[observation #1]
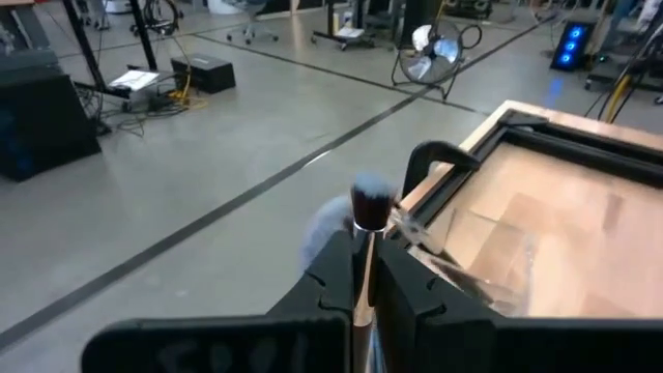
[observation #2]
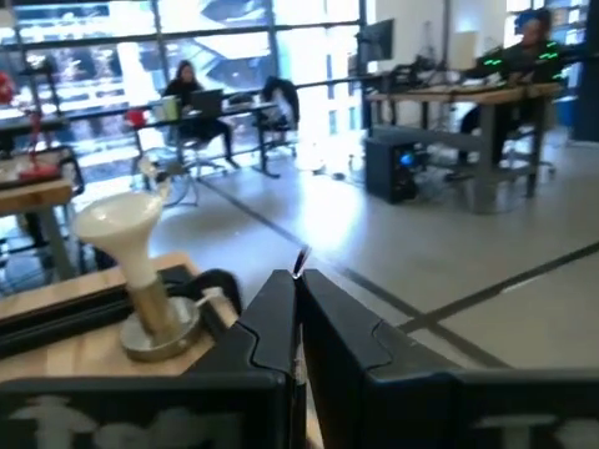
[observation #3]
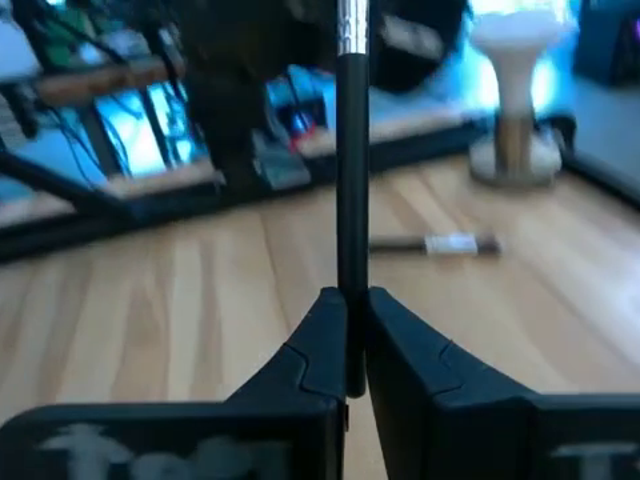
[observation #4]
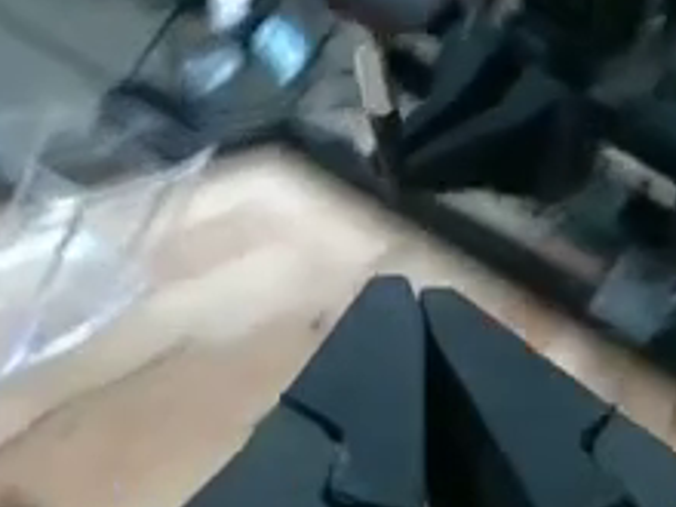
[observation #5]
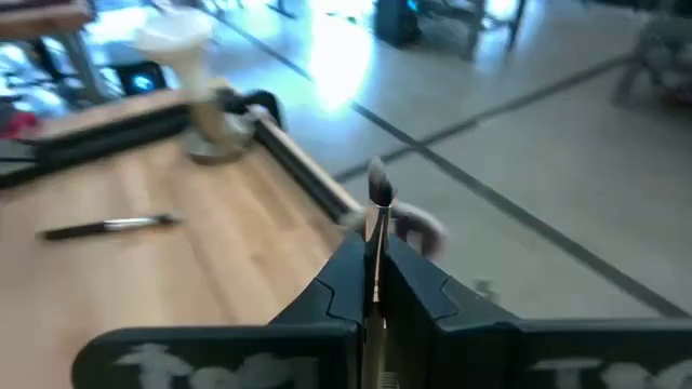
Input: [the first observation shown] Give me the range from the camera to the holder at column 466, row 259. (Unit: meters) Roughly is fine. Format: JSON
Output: {"estimate_m": 0.3}
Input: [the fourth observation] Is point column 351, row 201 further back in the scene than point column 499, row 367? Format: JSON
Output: {"estimate": true}
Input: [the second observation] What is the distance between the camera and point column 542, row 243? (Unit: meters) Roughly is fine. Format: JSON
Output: {"estimate_m": 2.5}
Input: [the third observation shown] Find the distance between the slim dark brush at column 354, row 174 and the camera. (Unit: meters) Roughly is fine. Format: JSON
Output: {"estimate_m": 0.1}
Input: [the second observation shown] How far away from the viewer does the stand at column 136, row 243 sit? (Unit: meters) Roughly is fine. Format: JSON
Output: {"estimate_m": 0.4}
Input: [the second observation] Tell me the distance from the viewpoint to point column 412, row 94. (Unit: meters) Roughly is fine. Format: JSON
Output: {"estimate_m": 3.3}
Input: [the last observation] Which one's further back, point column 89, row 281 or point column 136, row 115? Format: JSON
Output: {"estimate": "point column 136, row 115"}
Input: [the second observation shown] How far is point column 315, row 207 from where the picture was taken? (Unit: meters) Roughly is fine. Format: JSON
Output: {"estimate_m": 3.4}
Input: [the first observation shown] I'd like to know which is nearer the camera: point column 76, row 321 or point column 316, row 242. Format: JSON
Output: {"estimate": "point column 316, row 242"}
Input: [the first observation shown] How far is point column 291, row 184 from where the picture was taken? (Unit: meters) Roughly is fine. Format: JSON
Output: {"estimate_m": 1.8}
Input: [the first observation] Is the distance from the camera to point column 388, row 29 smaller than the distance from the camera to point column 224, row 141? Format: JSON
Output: {"estimate": false}
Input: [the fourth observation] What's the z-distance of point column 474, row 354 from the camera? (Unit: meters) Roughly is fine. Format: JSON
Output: {"estimate_m": 0.1}
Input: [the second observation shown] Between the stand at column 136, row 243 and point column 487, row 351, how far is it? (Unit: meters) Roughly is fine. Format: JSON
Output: {"estimate_m": 1.6}
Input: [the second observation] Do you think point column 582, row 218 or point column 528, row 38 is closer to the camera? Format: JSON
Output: {"estimate": "point column 582, row 218"}
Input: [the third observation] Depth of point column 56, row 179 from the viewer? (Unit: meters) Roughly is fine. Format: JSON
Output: {"estimate_m": 0.5}
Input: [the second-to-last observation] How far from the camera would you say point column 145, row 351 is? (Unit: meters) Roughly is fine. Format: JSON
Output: {"estimate_m": 0.4}
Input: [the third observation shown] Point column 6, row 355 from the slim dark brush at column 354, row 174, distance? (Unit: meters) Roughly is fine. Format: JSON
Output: {"estimate_m": 0.4}
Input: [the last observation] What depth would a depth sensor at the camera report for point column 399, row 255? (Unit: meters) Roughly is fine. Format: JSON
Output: {"estimate_m": 0.1}
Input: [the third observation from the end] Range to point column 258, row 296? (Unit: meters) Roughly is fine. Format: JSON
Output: {"estimate_m": 0.4}
